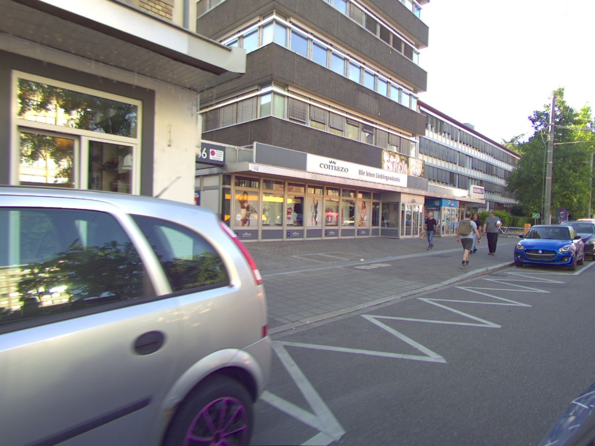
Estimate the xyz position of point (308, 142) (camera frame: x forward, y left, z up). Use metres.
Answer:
(17.15, -0.52, 3.61)

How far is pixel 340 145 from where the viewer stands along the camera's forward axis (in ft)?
61.9

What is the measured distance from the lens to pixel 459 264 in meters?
11.9

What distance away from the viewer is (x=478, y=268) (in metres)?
11.0

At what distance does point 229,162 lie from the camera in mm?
14762

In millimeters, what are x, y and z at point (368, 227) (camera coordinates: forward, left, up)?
(22452, -4297, -274)

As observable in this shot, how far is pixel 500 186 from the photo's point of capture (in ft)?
237

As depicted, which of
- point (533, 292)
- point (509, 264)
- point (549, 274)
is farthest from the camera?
point (509, 264)

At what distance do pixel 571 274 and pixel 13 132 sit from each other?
13.5 meters

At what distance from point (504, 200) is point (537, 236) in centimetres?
6756

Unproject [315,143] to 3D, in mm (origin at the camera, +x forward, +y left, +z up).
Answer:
(17418, -829, 3613)

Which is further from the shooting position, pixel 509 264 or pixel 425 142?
pixel 425 142

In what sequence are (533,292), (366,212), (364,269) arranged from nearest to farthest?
(533,292) → (364,269) → (366,212)

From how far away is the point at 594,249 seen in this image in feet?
51.0

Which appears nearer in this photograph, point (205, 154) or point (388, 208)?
point (205, 154)

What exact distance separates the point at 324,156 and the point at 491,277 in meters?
9.04

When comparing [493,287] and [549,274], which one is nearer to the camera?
[493,287]

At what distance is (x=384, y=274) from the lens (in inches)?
378

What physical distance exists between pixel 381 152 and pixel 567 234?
33.7 feet

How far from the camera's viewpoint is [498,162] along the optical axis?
232ft

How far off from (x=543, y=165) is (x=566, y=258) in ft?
100

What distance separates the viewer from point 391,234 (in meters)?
22.9

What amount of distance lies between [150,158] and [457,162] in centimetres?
5776
